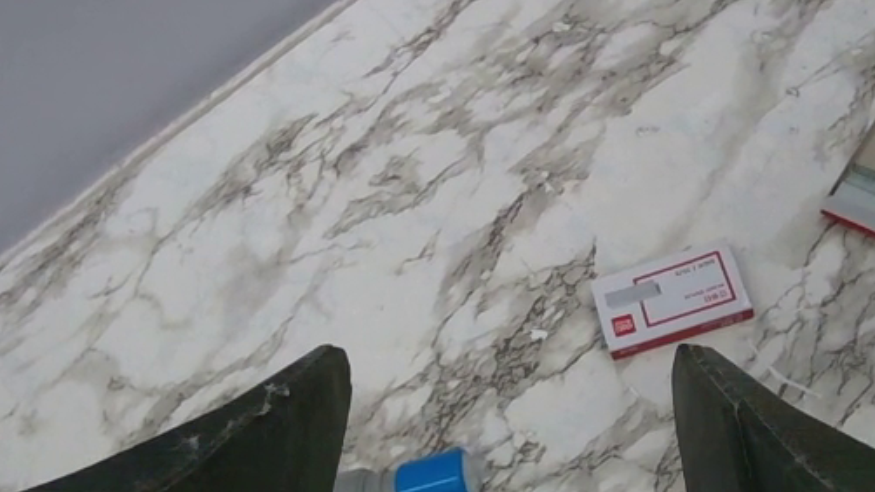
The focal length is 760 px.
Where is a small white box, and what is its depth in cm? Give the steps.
Position in the image: (675, 297)
Endpoints: (602, 320), (742, 277)
Size in pixels = sqrt((742 - 602)^2 + (320 - 277)^2) = 146 px
True size ≈ 6.7 cm
Depth = focal length * true size / size in pixels = 760 * 6.7 / 146 = 34.9 cm
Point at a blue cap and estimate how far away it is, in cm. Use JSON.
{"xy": [438, 480], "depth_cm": 32.6}
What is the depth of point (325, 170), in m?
0.469
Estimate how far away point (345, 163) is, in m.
0.466
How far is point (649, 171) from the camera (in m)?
0.401
